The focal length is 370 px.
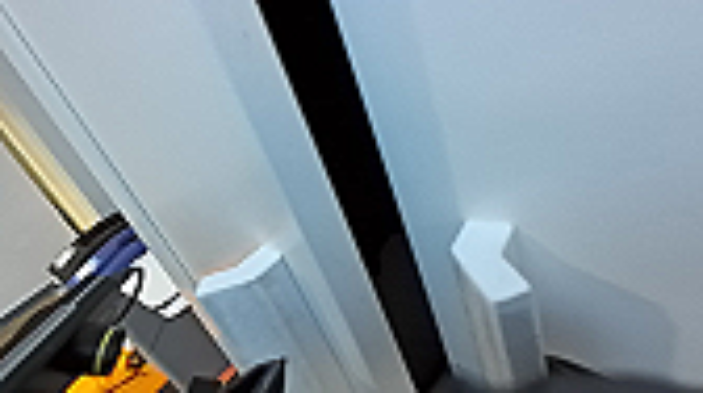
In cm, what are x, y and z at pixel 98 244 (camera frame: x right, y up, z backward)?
(-94.7, -17.7, -141.8)

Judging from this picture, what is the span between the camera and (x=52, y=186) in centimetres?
166.4

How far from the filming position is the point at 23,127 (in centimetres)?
145.0

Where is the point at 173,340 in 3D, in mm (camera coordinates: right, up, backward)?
(-628, -529, -1363)

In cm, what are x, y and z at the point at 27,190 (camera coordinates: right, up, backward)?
(-141.2, 4.0, -163.3)

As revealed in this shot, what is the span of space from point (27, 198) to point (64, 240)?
0.244m

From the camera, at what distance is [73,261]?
1.419m

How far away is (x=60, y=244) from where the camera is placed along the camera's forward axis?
5.694 ft

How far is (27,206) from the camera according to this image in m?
1.641

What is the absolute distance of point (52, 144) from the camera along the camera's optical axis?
4.791 feet

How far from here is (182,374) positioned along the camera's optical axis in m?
1.390

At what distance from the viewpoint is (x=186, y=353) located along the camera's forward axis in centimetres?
139.6

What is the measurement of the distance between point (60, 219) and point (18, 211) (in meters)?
0.155

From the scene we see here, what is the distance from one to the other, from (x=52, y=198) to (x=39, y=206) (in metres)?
0.060

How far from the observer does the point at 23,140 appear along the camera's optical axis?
5.013ft

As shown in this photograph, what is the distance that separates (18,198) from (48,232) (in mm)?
188
